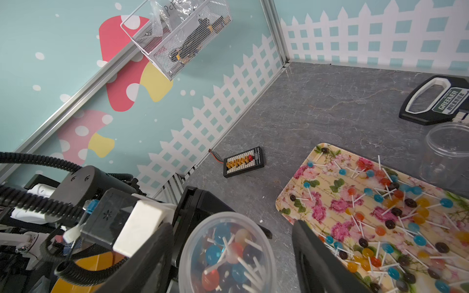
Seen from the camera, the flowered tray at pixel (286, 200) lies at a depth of 0.43 m.
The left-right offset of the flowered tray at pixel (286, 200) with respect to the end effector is 0.14 m right.
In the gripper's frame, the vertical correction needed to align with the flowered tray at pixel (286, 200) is 0.23 m down.
